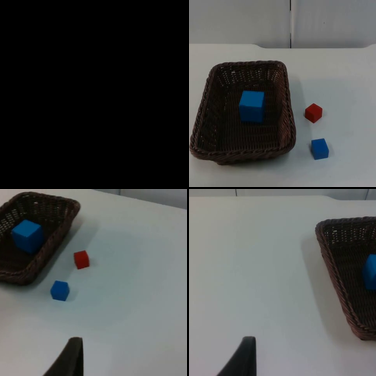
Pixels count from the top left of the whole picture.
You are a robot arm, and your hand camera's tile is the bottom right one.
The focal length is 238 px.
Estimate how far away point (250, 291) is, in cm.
50.6
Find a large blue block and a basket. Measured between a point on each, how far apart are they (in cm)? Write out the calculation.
Large blue block: at (375, 272), depth ≈ 44.8 cm
Basket: at (338, 287), depth ≈ 42.1 cm
Offset across the image ≈ 8.0 cm
Depth offset = 44.8 - 42.1 = 2.7 cm
Straight-line distance = √(offset across the image² + depth offset²) = √(8.0² + 2.7²) = 8.4 cm
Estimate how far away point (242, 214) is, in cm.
68.6
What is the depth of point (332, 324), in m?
0.451
